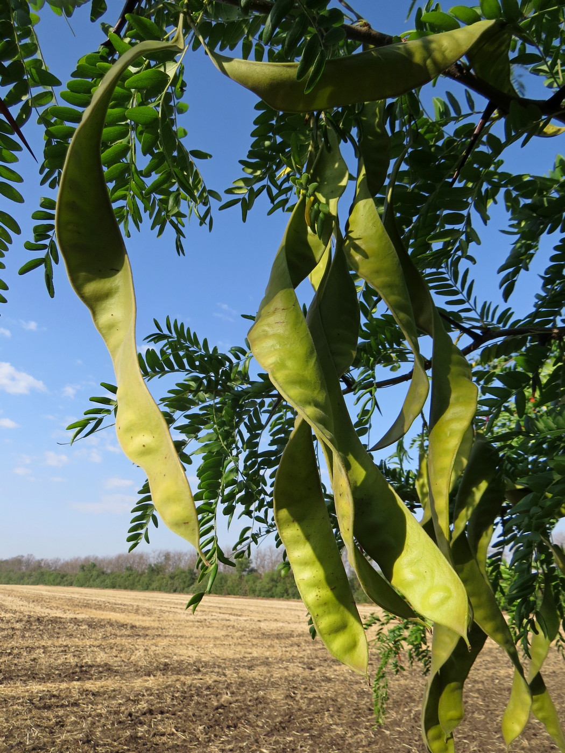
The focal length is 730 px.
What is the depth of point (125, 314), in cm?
34.9
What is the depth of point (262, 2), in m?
0.417
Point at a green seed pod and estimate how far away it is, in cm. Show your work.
Pixel: (115, 301)
Endpoints: (107, 71), (198, 549)
Span in pixels = sqrt((198 - 107)**2 + (549 - 71)**2) = 487 px
Real span ~ 23.0 cm
Distance from the camera = focal length * real span / span in pixels = 730 * 23.0 / 487 = 34.5 cm
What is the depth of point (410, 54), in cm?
37.0
